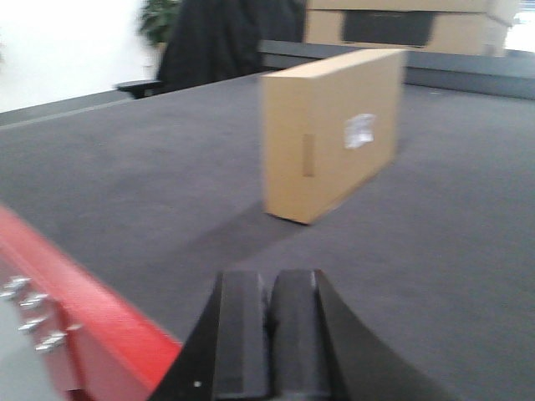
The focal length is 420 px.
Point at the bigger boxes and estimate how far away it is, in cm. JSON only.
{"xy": [393, 28], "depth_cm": 105.6}
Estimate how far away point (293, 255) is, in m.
0.38
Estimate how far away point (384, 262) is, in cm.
36.9
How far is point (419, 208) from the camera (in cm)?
45.3
